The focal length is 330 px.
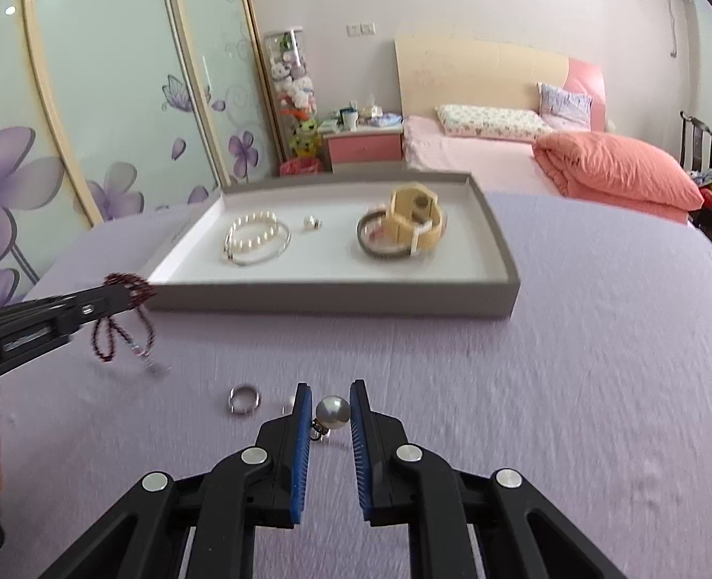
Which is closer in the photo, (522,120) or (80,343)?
(80,343)

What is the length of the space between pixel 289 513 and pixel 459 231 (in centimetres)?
30.0

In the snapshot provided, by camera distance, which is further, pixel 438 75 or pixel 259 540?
pixel 438 75

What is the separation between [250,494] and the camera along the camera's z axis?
2.48 inches

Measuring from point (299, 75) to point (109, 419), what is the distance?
82.25 inches

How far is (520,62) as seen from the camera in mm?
1527

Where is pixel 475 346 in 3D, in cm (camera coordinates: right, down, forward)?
(8.2, 3.8, 21.0)

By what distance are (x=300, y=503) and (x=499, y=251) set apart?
245 mm

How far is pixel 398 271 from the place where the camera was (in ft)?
0.905

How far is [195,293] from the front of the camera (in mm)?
245

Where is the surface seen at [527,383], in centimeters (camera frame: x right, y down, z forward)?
(11.2, 5.8, 18.3)

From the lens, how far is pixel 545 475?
13.6 cm

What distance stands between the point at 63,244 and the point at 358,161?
1.646 meters

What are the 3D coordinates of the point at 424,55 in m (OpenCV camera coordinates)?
(0.460, -1.475, 1.630)

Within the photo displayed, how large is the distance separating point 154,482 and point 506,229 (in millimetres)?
354

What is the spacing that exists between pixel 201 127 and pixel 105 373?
146.4cm

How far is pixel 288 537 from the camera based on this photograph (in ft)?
0.415

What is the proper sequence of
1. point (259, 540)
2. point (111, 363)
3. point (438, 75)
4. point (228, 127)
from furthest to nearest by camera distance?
point (438, 75) > point (228, 127) > point (111, 363) > point (259, 540)

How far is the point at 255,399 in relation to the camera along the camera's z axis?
0.191 metres

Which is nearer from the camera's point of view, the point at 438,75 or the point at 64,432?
the point at 64,432

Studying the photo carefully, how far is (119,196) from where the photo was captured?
34.00 inches

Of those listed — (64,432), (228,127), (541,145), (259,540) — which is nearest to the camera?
(259,540)

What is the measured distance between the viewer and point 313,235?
333 millimetres
